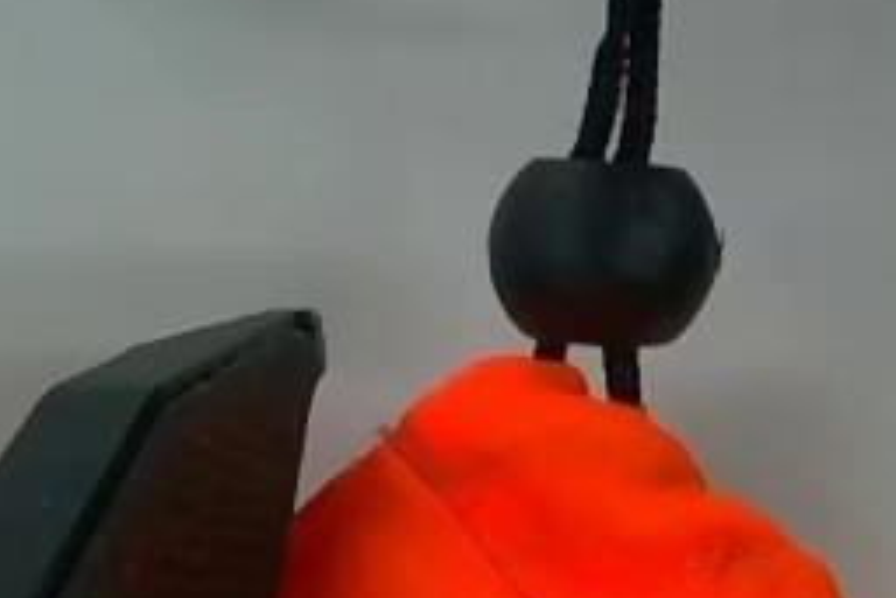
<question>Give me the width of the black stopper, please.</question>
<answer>Approximately 1.8 centimeters.</answer>
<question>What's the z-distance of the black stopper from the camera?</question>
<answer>Maybe 10.1 centimeters.</answer>
